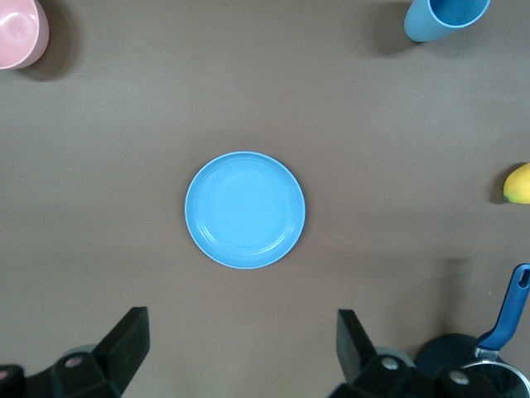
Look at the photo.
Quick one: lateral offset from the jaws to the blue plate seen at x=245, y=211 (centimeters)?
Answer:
left: 2.2 centimeters
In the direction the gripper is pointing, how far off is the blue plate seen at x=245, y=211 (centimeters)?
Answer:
38.2 centimeters
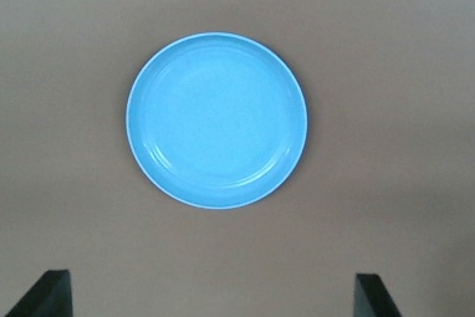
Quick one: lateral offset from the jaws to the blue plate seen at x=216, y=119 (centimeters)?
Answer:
left: 2.2 centimeters
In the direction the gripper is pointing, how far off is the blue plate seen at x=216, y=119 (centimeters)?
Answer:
38.1 centimeters
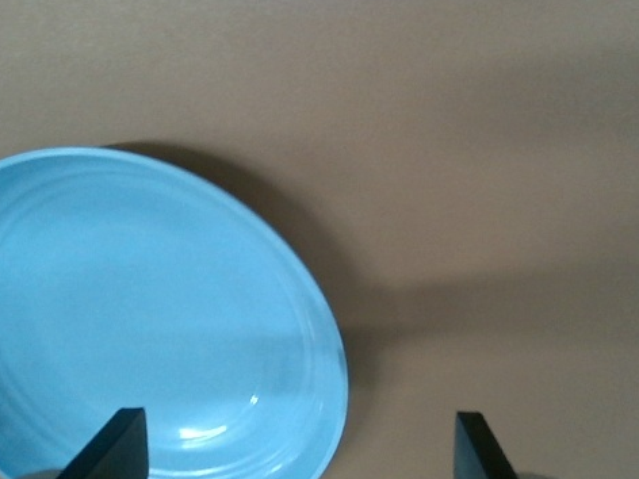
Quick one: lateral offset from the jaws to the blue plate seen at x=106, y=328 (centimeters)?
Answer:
left: 9.7 centimeters
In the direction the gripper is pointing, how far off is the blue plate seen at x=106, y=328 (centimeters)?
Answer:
7.9 centimeters
